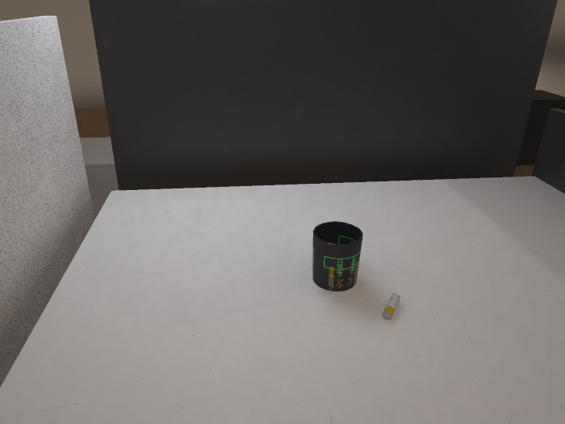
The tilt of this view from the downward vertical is 64°.
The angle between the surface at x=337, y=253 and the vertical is 2°.
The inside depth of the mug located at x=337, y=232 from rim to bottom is 3.3 inches.
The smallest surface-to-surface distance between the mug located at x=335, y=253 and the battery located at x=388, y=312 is 2.5 inches.
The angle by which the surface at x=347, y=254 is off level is 88°.
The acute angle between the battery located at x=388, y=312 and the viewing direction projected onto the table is 27°.
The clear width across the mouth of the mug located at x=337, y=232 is 2.9 inches.
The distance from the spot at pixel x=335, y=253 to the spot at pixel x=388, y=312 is 4.5 inches.
